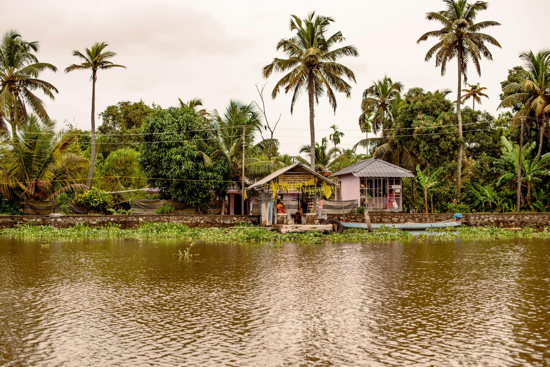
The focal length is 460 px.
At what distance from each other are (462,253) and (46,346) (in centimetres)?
1297

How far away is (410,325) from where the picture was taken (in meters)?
6.97

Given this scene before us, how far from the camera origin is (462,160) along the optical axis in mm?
32938

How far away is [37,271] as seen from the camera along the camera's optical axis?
38.5 feet

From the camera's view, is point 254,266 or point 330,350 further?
point 254,266

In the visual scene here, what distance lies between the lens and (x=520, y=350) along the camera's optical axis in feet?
19.2

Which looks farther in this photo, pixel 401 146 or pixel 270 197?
pixel 401 146

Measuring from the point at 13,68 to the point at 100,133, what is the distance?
12547mm

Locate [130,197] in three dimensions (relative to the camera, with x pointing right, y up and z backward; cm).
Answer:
(-1035, -97, -3297)

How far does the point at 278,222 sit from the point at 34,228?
12594 mm

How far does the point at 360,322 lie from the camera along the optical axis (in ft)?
23.4

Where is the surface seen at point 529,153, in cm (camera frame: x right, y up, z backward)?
(1523, 182, -2758)

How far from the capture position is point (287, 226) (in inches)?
869

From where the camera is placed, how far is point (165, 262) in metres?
13.3

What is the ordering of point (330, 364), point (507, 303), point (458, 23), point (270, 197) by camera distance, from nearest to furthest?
point (330, 364), point (507, 303), point (270, 197), point (458, 23)

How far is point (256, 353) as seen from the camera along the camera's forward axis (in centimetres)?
577

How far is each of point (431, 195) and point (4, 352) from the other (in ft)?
87.4

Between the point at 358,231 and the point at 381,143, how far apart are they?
15.0 m

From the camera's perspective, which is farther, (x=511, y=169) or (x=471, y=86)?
(x=471, y=86)

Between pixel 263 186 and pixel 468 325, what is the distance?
18.3 m

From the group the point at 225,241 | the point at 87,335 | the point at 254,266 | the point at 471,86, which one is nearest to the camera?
the point at 87,335

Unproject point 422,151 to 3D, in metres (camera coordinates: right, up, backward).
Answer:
(9.89, 2.17, -30.91)

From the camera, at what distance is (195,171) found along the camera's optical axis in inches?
1090
